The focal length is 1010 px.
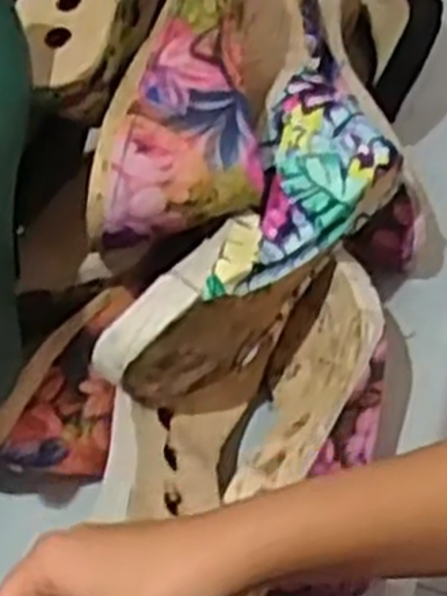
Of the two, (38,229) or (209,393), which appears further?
(38,229)

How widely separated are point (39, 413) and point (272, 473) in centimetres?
13.0

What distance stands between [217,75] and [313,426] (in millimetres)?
194

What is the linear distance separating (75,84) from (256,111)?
0.10m

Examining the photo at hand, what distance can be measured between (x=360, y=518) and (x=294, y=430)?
17.5 centimetres

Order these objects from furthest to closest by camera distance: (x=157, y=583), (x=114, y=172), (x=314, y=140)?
(x=314, y=140) > (x=114, y=172) > (x=157, y=583)

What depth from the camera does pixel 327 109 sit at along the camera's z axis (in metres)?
0.59

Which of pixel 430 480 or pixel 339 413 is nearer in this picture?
pixel 430 480

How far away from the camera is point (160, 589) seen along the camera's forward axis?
15.14 inches

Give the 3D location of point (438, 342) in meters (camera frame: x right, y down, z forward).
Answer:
(0.139, 0.029, 0.648)

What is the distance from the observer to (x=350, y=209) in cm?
56.9

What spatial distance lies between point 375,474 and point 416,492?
1.7 cm

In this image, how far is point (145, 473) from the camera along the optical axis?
0.51 metres

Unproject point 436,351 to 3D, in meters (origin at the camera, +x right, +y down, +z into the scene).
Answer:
(0.137, 0.035, 0.645)

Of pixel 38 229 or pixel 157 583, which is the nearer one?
pixel 157 583

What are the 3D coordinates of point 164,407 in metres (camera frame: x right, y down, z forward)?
(-0.033, 0.061, 0.560)

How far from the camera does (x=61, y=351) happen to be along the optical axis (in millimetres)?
554

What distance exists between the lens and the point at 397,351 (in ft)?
2.09

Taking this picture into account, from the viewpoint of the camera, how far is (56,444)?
0.55 meters

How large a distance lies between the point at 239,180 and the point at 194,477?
159 mm

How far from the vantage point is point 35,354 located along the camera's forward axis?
544 mm

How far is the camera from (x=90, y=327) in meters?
0.57

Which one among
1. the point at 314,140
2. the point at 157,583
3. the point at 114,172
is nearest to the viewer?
the point at 157,583
